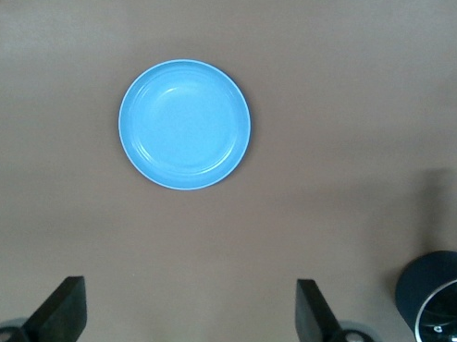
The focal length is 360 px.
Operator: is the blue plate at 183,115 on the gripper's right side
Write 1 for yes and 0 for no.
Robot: 0
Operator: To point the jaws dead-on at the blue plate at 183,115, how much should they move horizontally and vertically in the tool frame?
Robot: 3.8 centimeters to the left, 8.0 centimeters up
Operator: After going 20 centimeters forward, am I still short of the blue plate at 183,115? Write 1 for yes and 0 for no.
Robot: 1
